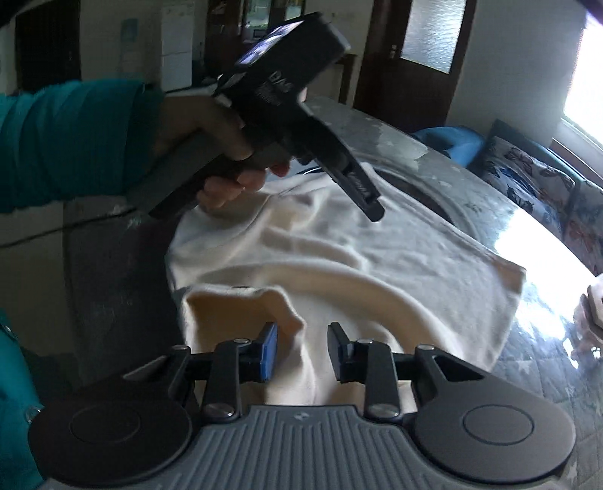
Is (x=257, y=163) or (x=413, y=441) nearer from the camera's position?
(x=413, y=441)

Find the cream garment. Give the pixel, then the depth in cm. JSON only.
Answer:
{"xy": [339, 248], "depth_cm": 26.4}

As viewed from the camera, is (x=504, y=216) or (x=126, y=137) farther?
(x=504, y=216)

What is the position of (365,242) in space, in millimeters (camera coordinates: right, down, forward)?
(67, -19, 291)

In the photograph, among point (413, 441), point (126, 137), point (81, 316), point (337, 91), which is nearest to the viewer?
point (413, 441)

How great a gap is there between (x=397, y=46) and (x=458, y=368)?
2752 mm

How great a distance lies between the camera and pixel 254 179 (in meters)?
0.201

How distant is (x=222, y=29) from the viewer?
299.6cm

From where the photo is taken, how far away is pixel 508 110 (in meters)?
1.291

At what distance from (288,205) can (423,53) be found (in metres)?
2.513

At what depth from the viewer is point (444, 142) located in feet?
3.603

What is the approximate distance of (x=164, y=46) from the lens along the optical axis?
103.04 inches

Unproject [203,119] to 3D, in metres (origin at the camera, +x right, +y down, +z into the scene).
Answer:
(-0.065, -0.094, 0.162)

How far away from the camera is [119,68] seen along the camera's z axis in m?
2.690

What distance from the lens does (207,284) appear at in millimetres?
180

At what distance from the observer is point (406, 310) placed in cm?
19.0

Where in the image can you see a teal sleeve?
(72, 139)

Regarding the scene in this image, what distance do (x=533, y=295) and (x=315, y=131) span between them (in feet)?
1.110

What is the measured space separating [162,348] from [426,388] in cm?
18.0
